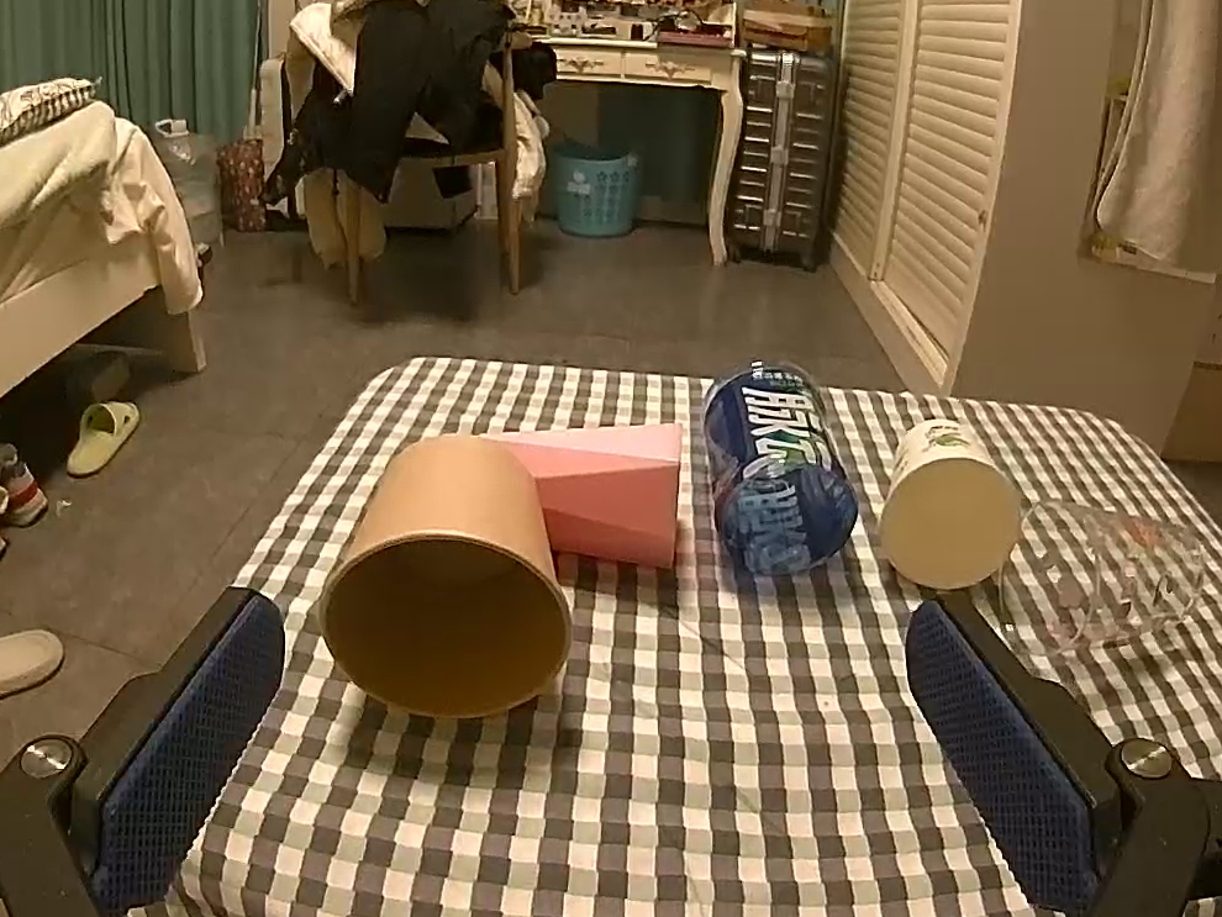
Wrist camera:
If the arm adds an item to the left end of the row formed by the brown paper cup at (443, 580) and the blue printed cup at (777, 481), which one does it go next to, the brown paper cup at (443, 580) or the blue printed cup at (777, 481)? Answer: the brown paper cup
Is the right half of the image free of the white paper cup at (949, 512)? Answer: no
